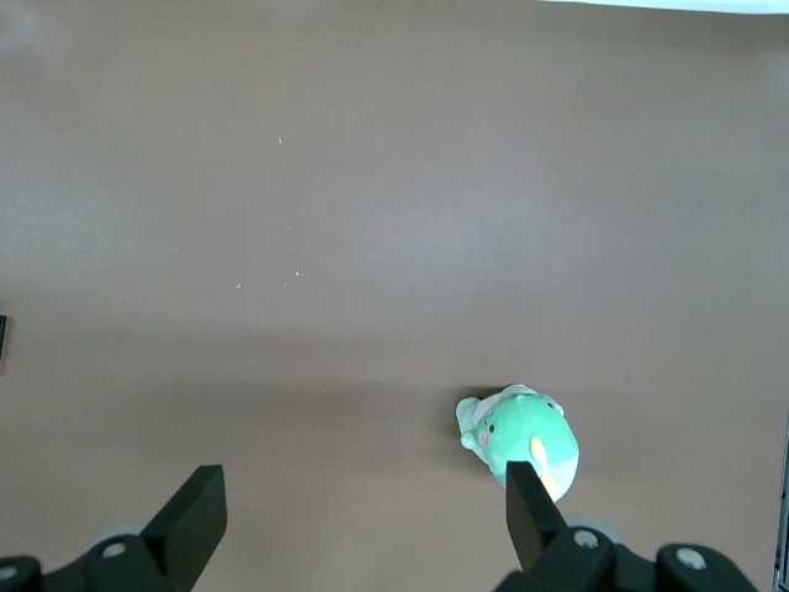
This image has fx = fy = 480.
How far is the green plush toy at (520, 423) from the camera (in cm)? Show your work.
Real span ≈ 10.6 cm
Edge pixels: (502, 483), (532, 389)
Apparent span = sqrt((532 - 502)^2 + (483 - 389)^2) = 99 px
Depth = focal length * real span / apparent span = 480 * 10.6 / 99 = 51.4 cm
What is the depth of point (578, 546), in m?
0.102
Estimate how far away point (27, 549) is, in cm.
66.0
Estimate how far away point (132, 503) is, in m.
0.660
